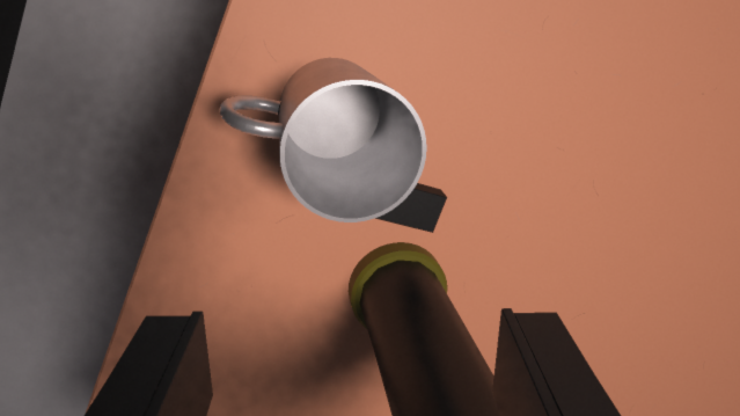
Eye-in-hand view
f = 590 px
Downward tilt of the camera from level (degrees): 65
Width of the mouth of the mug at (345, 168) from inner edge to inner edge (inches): 3
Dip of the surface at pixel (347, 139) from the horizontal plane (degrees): 0
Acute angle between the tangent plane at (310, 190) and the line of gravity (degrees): 2
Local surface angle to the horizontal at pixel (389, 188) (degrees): 88
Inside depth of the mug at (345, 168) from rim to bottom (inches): 5
